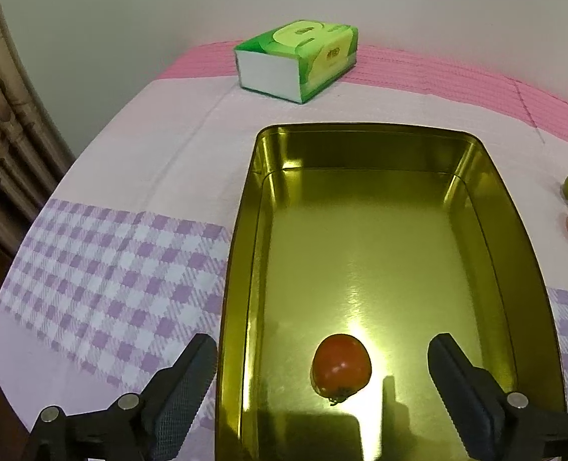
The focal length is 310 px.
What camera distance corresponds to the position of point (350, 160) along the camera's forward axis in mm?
246

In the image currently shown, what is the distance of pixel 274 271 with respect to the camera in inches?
8.15

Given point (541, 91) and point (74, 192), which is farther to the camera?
point (541, 91)

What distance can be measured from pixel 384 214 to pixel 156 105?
33.0 cm

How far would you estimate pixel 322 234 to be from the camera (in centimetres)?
22.0

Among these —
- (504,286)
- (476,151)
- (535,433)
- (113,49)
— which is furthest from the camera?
(113,49)

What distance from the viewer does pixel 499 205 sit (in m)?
0.177

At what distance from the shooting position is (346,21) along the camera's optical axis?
41.0 centimetres

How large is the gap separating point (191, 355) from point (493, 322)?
0.612 feet

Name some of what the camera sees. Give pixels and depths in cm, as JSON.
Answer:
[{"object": "green tissue box", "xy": [298, 59], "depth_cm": 28.4}]

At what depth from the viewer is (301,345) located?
176mm

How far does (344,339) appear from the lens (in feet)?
0.498

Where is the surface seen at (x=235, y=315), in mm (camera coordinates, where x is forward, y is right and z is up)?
(159, -27, -45)

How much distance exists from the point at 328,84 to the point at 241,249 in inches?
10.41

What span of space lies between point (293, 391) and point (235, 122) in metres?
0.267

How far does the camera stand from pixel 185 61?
1.490 feet

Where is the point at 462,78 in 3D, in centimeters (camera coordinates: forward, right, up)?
(35.7, 25.1, 23.0)

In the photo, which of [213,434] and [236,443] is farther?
[213,434]
